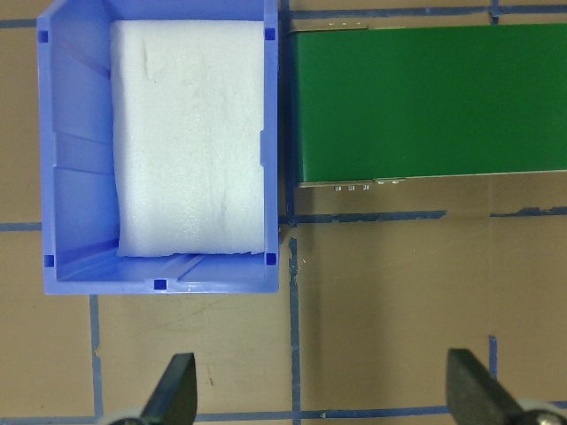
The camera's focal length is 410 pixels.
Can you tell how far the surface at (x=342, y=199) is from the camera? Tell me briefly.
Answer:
It's about 48.8 cm away.
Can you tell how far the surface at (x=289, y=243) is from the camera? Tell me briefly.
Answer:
It's about 49.0 cm away.
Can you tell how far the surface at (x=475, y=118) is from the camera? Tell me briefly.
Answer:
It's about 41.3 cm away.
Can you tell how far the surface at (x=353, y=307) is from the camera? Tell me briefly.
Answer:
It's about 49.4 cm away.
